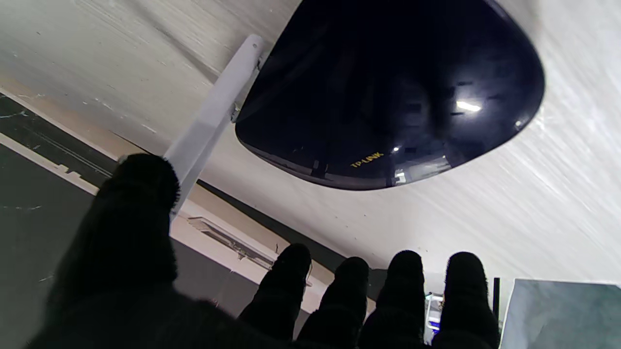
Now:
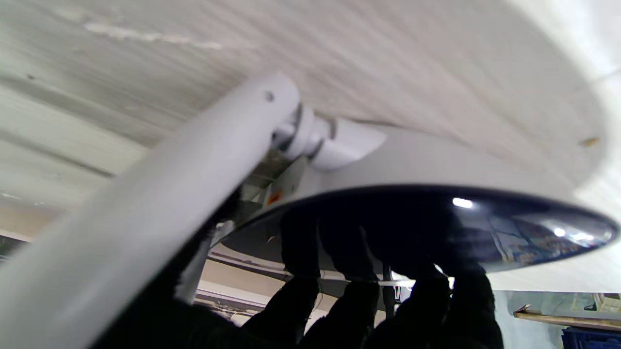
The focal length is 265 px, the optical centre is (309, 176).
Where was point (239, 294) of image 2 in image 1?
[250, 242]
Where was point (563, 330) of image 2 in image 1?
out of view
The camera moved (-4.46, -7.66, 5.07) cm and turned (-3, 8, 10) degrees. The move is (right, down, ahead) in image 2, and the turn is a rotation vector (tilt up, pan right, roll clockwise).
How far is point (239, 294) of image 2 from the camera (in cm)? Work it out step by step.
In image 1: (250, 242)
Lens distortion: small
With the camera's turn undone = (250, 242) rotated by (3, -8, -10) degrees = (223, 242)
Disparity in y = 242 - 294 = -52 px
Pixels from centre = 242 - 176 = 66 px
Depth = (focal length · move down - pixels from centre · move ahead) / disparity = (265 · (-7.66) - 66 · 5.07) / (-52) = (-2029.9 - 334.62) / (-52) = -2364.52 / (-52) = 45.5 cm
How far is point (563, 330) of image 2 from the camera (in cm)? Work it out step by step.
In image 1: out of view, so can't triangulate
Estimated depth ≈ 129.4 cm
